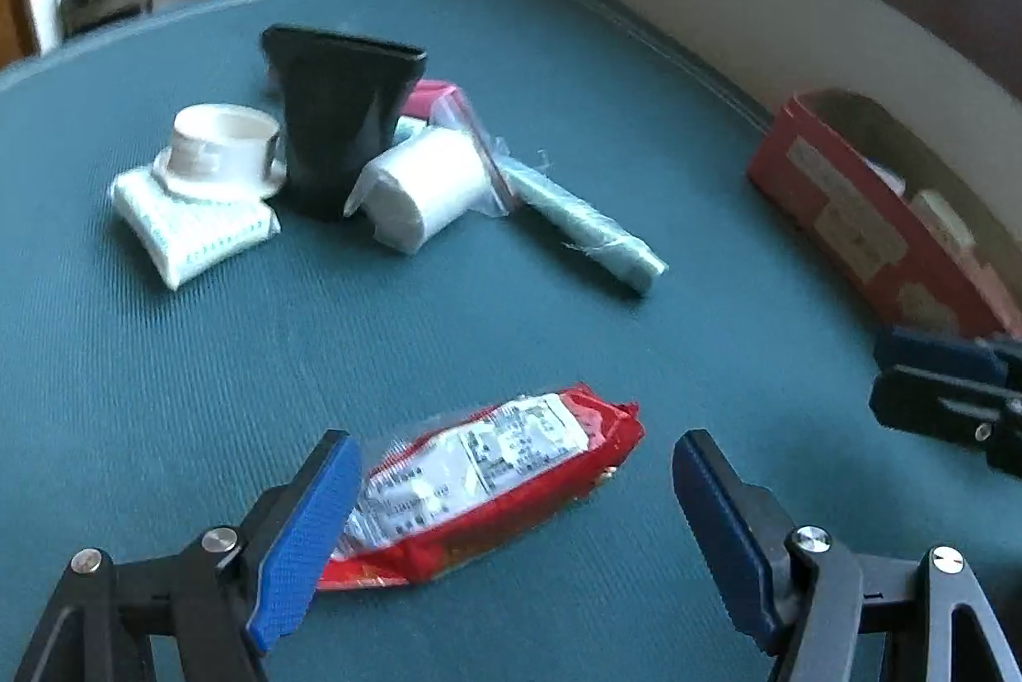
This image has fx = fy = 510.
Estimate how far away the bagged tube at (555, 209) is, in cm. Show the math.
Physical span ~ 8.7 cm
Edges: (499, 171), (658, 279)
Apparent span = sqrt((658 - 499)**2 + (279 - 171)**2) = 192 px
Distance = focal length * physical span / apparent span = 510 * 8.7 / 192 = 23.1 cm
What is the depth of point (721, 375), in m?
0.193
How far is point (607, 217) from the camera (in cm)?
21.8
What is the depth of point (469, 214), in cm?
22.6
